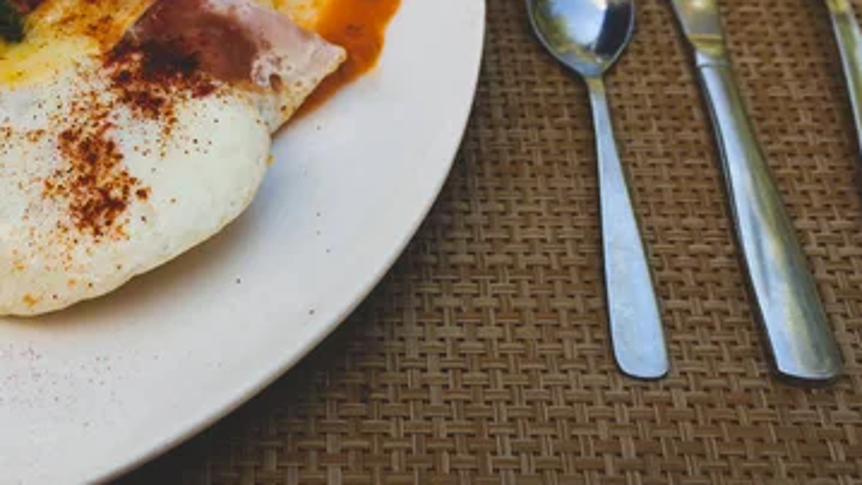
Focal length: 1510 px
**Question:** Find the depth of the butter knife. In meters, please.
**Answer:** The butter knife has a depth from the camera of 0.439 m.

**Question:** Tell me how far into the scene the ham slice sits, measured from the camera. In meters, please.
**Answer:** Measured from the camera, the ham slice is 0.403 m away.

**Question:** From where the camera is, is the fried egg the more distant one compared to the silver spoon? Write 1 for yes and 0 for no.
**Answer:** 0

**Question:** Guess how far point 577,97 is from the lens. In meters, please.
**Answer:** The camera is separated from point 577,97 by 0.451 m.

**Question:** How much distance separates the camera from point 222,90? In meters, please.
**Answer:** The camera is separated from point 222,90 by 0.393 m.

**Question:** What distance separates point 246,315 from the camera? In meters, please.
**Answer:** The z-distance from the camera to point 246,315 is 0.368 m.

